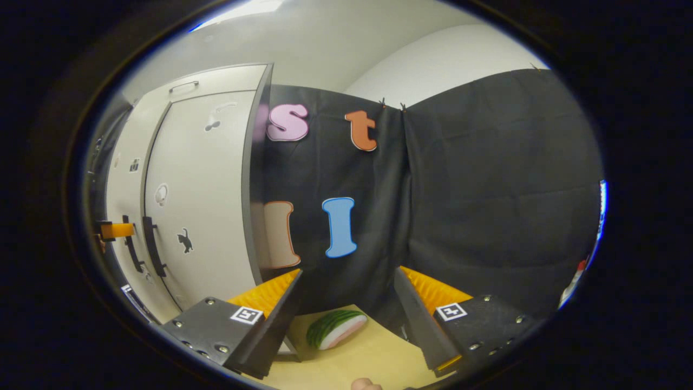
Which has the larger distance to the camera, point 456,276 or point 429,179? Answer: Point 429,179 is more distant.
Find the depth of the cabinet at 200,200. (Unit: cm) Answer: Roughly 23.9 cm from the viewpoint.
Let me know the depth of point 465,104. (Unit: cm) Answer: Depth: 60.9 cm.
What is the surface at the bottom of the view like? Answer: It is a plain, pale yellowish surface.
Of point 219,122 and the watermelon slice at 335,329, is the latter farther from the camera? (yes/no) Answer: Yes
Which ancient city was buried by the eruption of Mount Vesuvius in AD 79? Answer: The Roman city of Pompeii was buried by that eruption, along with nearby Herculaneum.
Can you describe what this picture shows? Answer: A fisheye view from a gripper shows a pale cabinet with dark handles, colourful letter shapes in front of black cloth, and a green striped object with a pale pinkish side on a yellowish surface.
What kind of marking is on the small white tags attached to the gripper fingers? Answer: Black-and-white square marker patterns
